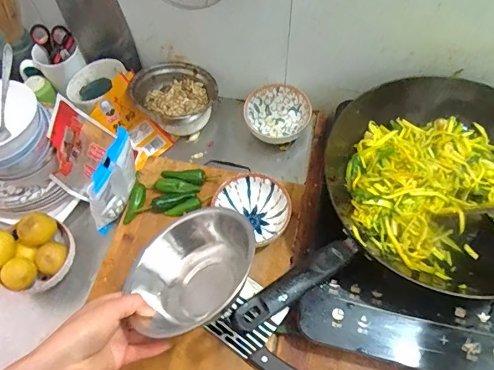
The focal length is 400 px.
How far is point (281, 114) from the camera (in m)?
0.704
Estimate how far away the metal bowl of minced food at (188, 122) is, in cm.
73.1
